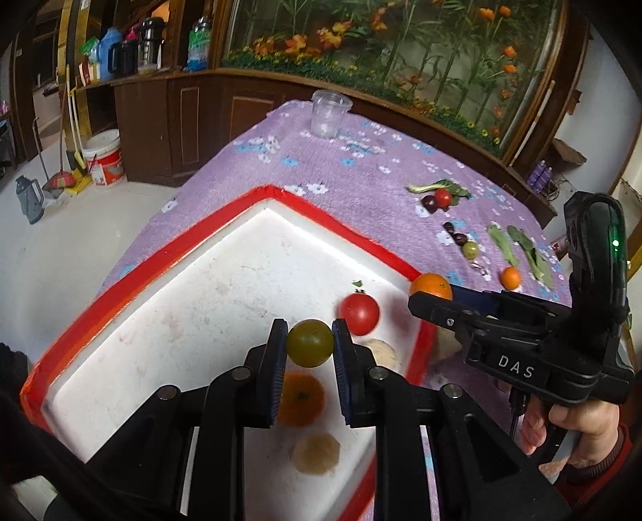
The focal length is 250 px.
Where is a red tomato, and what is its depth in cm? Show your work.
Position in the image: (359, 314)
Opposite edges: (346, 297), (374, 329)
Size in pixels = √((374 - 346)² + (329 - 297)²) = 43 px
Physical size ≈ 3.2 cm
Depth = focal length · physical size / size in pixels = 250 · 3.2 / 43 = 18.6 cm
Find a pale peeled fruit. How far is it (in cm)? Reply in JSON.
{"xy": [316, 453], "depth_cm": 10.8}
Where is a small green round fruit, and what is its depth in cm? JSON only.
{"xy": [310, 343], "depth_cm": 10.5}
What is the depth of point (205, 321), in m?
0.163
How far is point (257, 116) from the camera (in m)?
1.144
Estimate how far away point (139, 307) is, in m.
0.151
